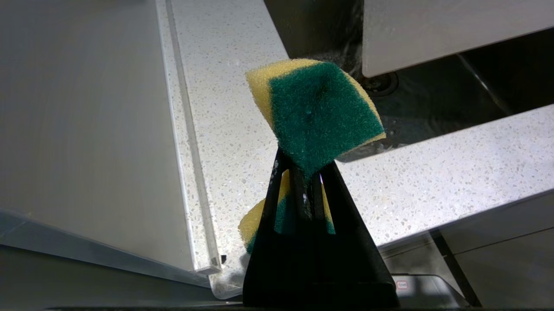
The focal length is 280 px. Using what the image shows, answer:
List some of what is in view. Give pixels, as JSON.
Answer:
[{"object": "sponge", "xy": [318, 112]}]

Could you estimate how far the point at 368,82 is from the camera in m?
0.700

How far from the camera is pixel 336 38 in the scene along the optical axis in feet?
2.252

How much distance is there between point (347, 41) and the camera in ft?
2.286

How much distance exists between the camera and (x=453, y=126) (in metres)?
0.636

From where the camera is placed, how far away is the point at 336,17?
0.641 m

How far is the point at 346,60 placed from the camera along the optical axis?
27.45 inches

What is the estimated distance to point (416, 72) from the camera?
0.709 meters

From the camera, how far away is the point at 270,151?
34.0 cm
